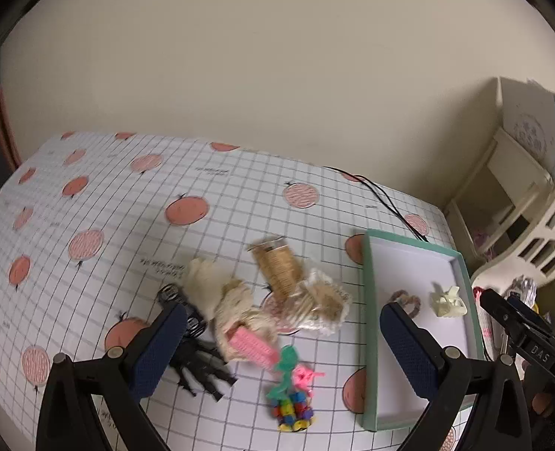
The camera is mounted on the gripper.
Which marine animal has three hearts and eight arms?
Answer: An octopus
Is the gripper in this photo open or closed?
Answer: The gripper is open, with its two black fingers spread apart.
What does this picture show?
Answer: A robot gripper reaches over a patterned table that holds a pile of small assorted items and a shallow tray.
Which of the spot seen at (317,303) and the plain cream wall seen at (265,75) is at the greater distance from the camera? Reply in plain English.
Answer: In terms of distance to the camera, between the spot seen at (317,303) and the plain cream wall seen at (265,75) the larger belongs to the plain cream wall.
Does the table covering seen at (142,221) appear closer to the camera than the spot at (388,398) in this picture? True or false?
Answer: False.
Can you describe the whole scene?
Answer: A table with a white cloth patterned with checks and reddish-brown dots stands against a plain pale wall. A cluster of small items, some in clear or brownish wrapping, sits near the middle, and a green-rimmed tray with a few things in it is on the right. Black gripper fingers come in from the bottom of the view, and a black cable lies across the back of the table.
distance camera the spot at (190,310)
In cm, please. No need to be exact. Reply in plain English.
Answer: The distance from the camera to the spot at (190,310) is 22 cm.
